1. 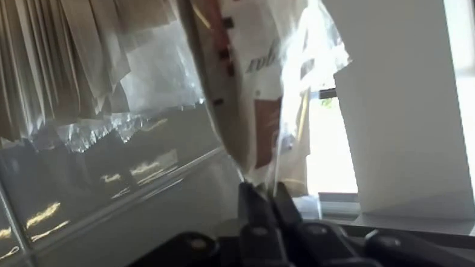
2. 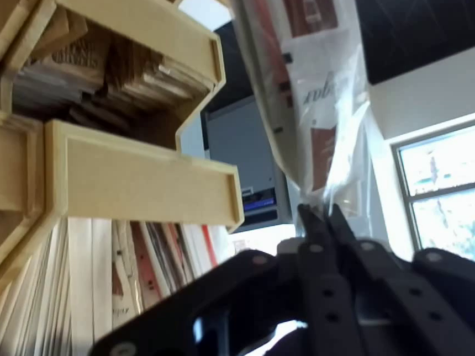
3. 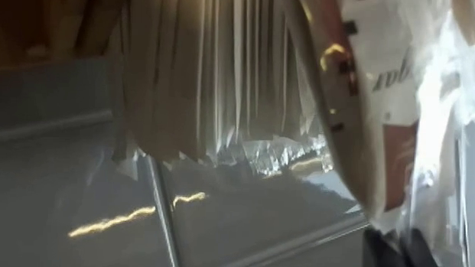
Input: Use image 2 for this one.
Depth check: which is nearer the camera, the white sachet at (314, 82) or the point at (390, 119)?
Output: the white sachet at (314, 82)
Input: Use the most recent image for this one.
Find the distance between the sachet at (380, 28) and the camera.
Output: approx. 5.0 inches
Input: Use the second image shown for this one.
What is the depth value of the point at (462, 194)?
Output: approx. 93.0 inches
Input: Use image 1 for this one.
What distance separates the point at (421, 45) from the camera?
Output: approx. 70.6 inches
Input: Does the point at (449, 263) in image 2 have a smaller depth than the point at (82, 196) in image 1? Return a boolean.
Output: true
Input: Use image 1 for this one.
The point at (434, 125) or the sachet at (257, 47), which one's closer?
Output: the sachet at (257, 47)
